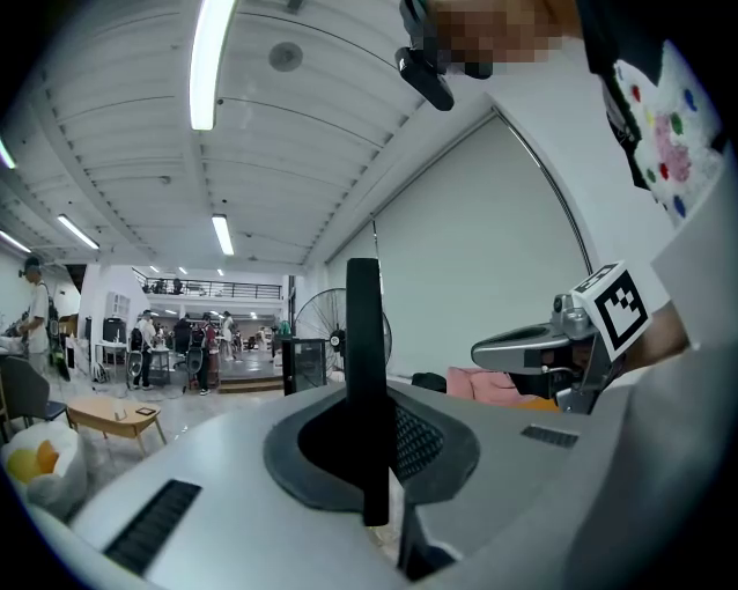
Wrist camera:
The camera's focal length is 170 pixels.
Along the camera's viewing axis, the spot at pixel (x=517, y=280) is 92.4 cm out.
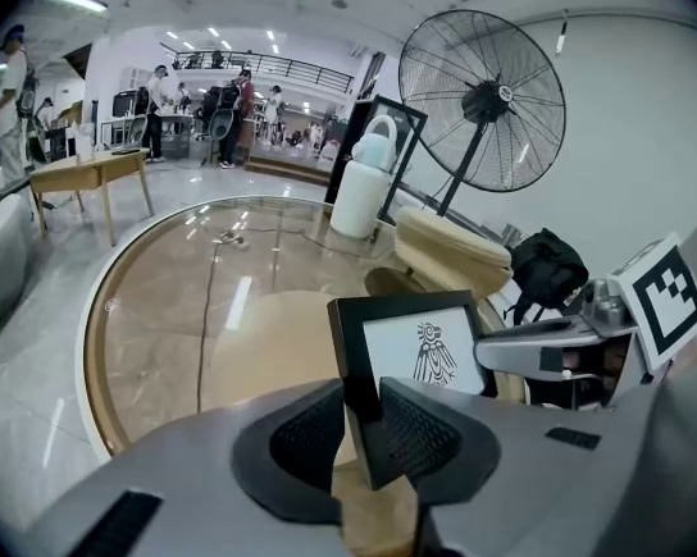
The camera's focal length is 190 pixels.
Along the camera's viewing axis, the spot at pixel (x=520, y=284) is 74.4 cm out.
